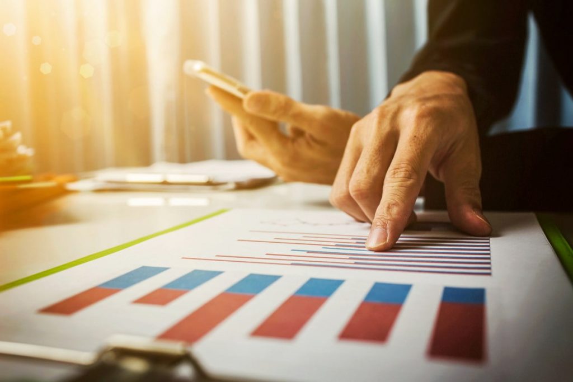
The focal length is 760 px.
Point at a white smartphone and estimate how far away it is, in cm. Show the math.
Pixel: (215, 78)
Edges: (183, 64), (247, 93)
Size in pixels = sqrt((247 - 183)^2 + (93 - 64)^2) = 70 px
Real size: about 8.5 cm
Distance from the camera = focal length * real size / size in pixels = 760 * 8.5 / 70 = 92.3 cm
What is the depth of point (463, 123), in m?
0.71
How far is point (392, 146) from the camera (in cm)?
68.5
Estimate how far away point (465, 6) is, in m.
1.06
